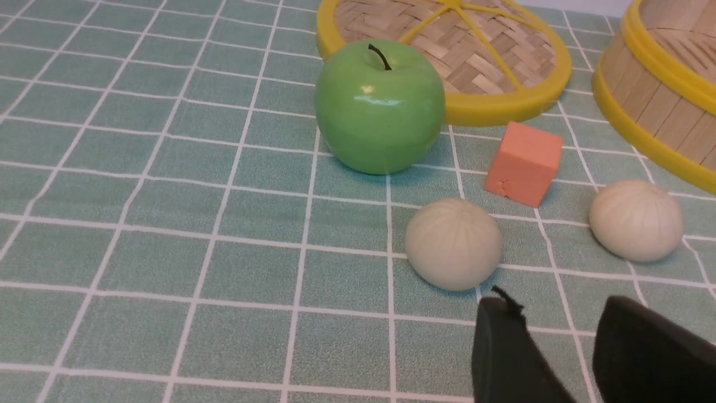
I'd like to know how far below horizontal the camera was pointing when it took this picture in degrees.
45
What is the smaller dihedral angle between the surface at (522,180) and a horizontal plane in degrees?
89
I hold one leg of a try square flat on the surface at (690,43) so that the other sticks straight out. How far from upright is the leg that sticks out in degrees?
4
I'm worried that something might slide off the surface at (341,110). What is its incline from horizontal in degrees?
72
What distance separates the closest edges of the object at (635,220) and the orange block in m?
0.027
